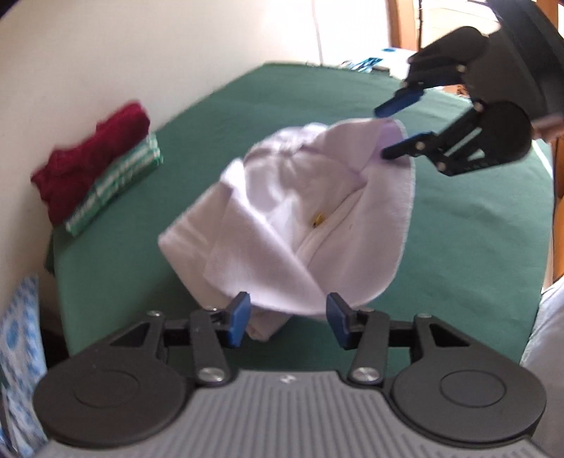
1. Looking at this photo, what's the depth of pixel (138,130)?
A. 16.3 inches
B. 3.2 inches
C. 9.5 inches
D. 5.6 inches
A.
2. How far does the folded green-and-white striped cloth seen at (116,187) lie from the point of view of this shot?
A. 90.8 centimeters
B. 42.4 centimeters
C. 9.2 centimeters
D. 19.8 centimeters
B.
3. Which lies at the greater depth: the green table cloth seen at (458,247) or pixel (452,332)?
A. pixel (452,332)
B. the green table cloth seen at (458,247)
B.
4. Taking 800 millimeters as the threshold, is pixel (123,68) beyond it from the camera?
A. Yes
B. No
B.
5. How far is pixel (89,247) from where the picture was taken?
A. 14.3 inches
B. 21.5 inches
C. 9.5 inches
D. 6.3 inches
A.
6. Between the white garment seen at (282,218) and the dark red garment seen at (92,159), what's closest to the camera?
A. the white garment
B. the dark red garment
A.
